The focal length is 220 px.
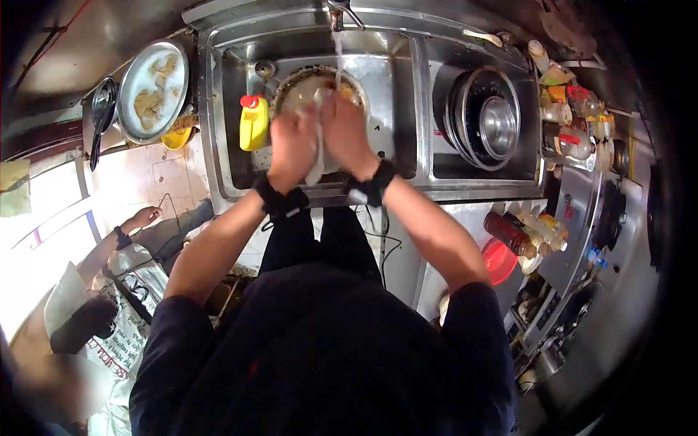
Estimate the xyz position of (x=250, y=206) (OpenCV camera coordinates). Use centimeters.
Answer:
(-10.4, -1.4, 29.9)

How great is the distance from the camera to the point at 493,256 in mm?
635

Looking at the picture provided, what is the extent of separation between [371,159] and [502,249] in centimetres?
70.8

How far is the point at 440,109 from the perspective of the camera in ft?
2.083

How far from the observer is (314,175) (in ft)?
1.051

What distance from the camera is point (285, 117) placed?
28.6cm

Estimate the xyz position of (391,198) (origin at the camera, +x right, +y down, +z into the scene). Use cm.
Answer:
(9.1, -2.4, 29.7)

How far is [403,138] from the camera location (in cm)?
66.5

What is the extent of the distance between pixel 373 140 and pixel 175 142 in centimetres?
104.0

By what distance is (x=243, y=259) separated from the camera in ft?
4.914

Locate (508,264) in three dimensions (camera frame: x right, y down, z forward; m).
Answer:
(0.715, 0.188, 0.637)

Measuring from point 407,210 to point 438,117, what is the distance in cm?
56.4

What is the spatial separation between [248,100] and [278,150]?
259 mm

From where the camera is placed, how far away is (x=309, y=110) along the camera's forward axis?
0.935 ft

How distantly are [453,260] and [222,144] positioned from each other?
0.570m

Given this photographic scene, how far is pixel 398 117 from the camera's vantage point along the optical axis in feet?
2.166

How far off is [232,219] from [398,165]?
21.59 inches

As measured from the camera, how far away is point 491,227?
0.580 m
